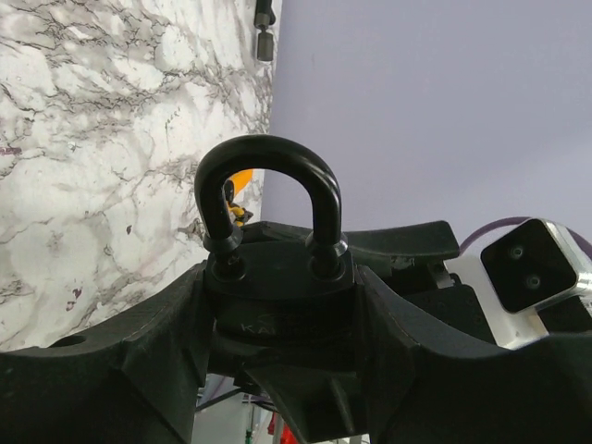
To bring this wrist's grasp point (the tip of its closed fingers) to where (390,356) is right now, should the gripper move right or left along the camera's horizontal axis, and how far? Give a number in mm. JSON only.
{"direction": "right", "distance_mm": 27}

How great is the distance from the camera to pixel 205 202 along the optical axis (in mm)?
102

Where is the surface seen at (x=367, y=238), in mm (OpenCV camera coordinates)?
(34, 6, 181)

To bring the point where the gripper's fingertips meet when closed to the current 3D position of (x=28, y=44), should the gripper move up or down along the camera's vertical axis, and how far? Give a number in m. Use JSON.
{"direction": "up", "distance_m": 0.136}

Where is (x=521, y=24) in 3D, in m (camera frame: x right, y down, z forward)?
(0.424, -0.386, 0.684)

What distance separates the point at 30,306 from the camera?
26.0cm

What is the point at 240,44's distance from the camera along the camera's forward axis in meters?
0.56

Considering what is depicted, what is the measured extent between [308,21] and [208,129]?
427 mm

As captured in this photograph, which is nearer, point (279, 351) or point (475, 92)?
point (279, 351)

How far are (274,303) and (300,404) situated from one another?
0.07 meters

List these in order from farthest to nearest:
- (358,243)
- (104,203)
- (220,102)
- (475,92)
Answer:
1. (475,92)
2. (220,102)
3. (104,203)
4. (358,243)

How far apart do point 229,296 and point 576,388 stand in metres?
0.10

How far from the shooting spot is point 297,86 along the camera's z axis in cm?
78.4

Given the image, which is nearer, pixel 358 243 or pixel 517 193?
pixel 358 243

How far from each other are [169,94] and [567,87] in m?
0.72

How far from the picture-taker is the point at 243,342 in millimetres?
133

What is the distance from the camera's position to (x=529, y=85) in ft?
2.27

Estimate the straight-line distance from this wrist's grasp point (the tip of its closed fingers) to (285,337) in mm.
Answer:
29

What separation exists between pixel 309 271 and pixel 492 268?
141mm

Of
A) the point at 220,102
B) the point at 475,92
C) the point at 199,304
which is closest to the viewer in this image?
the point at 199,304

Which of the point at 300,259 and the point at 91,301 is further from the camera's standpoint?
the point at 91,301

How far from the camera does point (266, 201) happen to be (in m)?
0.82

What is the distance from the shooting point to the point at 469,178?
738mm

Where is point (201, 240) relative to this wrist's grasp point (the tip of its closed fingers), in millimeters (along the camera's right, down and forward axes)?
(-136, 2, 378)

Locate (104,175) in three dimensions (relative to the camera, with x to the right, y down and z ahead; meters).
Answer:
(-0.170, -0.045, 0.316)

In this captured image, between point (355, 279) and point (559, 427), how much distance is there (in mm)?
92

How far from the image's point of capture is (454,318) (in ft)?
0.60
